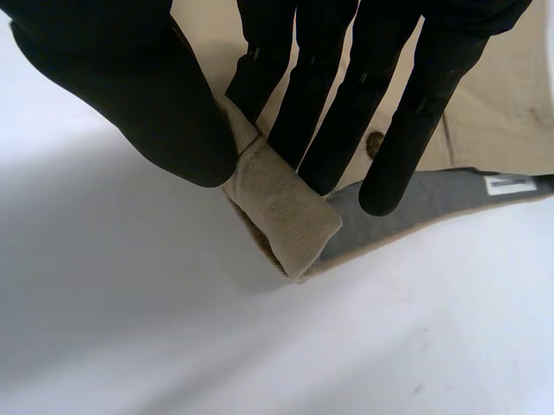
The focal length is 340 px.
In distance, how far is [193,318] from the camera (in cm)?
16.9

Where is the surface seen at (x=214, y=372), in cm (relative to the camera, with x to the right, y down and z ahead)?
(-3.0, 8.3, 16.9)

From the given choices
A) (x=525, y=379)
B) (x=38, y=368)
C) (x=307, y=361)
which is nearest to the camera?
(x=38, y=368)

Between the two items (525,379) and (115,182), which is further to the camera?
(525,379)

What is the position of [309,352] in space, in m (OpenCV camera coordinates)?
(0.019, 0.081, 0.187)

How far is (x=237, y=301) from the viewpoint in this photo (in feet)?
0.587

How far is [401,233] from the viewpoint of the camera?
0.754 ft

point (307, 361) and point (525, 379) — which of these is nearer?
point (307, 361)

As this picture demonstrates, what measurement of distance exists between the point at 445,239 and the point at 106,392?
229 mm

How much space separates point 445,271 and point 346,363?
10.1cm

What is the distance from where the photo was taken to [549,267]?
29.3 cm

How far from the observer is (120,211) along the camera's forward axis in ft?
0.550

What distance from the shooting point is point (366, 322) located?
0.204 metres

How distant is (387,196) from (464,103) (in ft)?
0.712

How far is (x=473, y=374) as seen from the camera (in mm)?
228

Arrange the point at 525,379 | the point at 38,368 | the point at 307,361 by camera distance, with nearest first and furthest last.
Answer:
the point at 38,368 → the point at 307,361 → the point at 525,379

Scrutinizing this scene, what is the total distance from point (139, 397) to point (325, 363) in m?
0.096

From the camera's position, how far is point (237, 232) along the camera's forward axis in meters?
0.187

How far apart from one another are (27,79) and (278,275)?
16.1 cm

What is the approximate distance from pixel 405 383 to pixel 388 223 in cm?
9.9

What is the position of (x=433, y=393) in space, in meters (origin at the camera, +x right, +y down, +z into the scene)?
(0.100, 0.119, 0.211)

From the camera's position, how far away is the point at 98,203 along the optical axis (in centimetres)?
16.5
